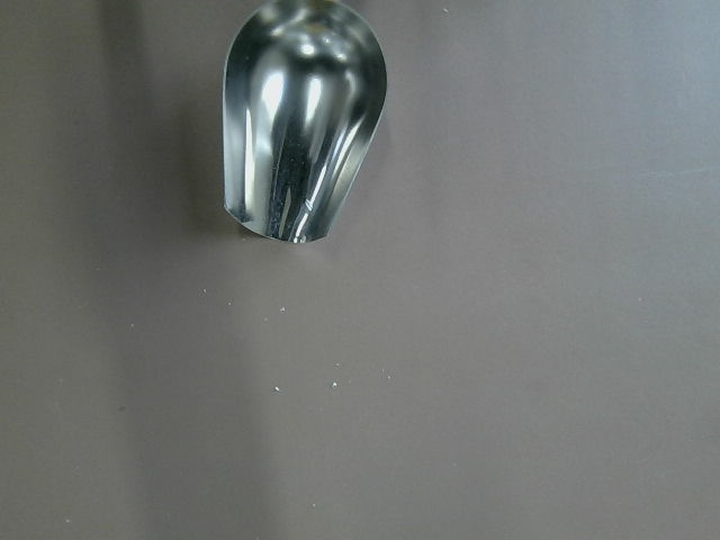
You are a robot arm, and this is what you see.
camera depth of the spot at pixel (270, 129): 32.1 cm
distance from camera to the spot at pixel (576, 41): 35.1 cm
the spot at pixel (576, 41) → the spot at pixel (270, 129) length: 21.5 cm
